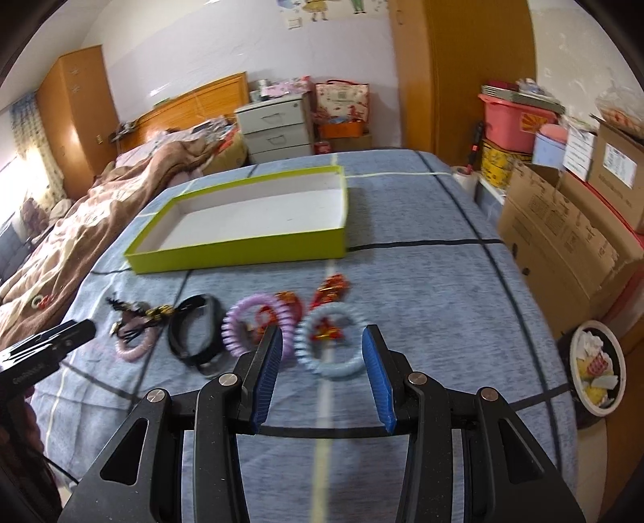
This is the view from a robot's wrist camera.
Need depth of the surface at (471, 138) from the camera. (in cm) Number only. 82.3
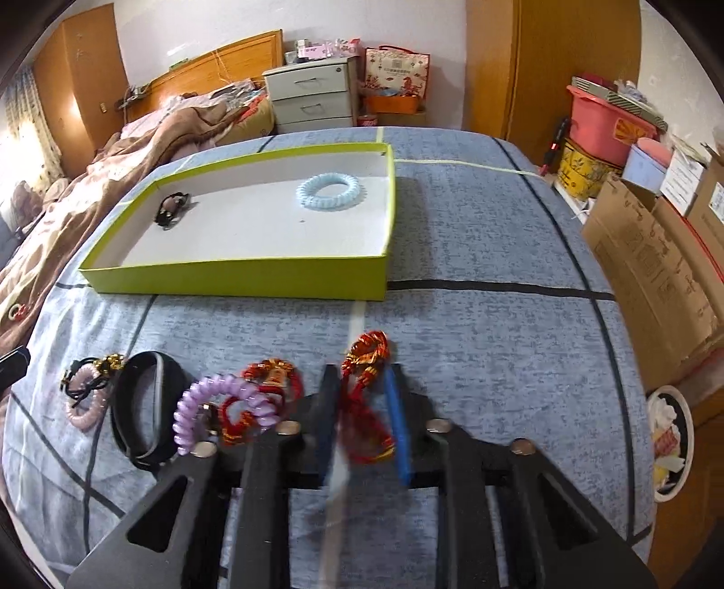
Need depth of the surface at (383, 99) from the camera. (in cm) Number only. 118.7
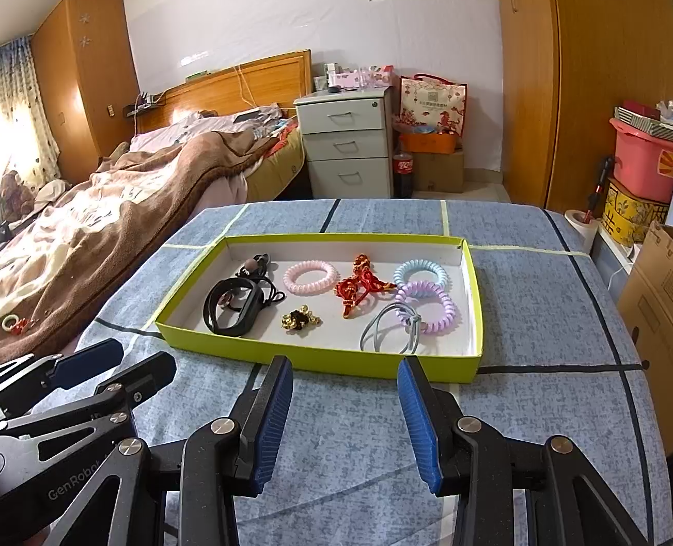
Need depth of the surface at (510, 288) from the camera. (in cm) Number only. 27.8
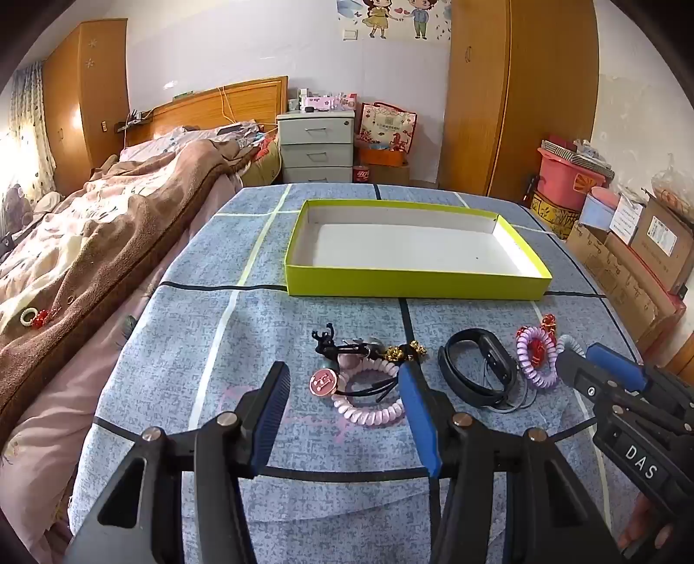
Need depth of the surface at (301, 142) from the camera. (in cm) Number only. 119.6
